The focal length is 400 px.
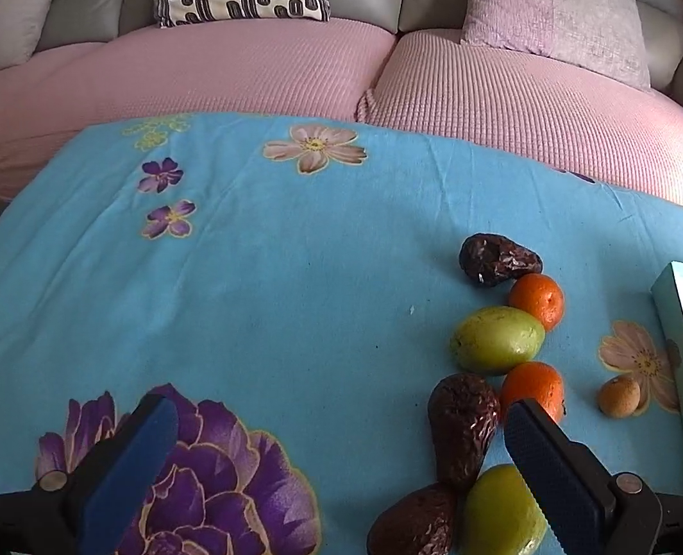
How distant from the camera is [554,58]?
1.864ft

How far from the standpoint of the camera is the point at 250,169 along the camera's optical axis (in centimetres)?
31.0

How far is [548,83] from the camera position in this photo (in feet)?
1.574

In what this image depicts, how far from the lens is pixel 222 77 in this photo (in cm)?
47.1

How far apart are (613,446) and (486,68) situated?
53.4cm

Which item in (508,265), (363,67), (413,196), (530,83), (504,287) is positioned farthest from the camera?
(363,67)

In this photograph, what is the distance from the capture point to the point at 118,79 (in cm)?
49.9

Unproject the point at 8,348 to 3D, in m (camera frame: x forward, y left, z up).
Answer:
(0.188, 0.220, -0.046)

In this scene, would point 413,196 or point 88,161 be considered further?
point 88,161

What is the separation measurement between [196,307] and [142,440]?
0.485ft

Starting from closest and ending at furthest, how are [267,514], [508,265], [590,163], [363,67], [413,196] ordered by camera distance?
[267,514]
[508,265]
[413,196]
[590,163]
[363,67]

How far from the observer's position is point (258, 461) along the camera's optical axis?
0.543ft

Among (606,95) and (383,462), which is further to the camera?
(606,95)

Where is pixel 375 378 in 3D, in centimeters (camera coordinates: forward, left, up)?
(19.9, -1.8, -5.2)

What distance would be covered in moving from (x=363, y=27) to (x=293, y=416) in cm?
81.4

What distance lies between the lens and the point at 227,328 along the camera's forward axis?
0.705ft

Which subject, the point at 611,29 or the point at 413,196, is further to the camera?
the point at 611,29

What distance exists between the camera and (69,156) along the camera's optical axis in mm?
332

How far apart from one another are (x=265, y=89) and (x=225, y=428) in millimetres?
414

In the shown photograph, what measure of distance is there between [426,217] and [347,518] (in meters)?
0.207

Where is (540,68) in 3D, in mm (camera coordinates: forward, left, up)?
(522, -327, 345)

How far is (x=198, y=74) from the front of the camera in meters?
0.481

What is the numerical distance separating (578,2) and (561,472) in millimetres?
816
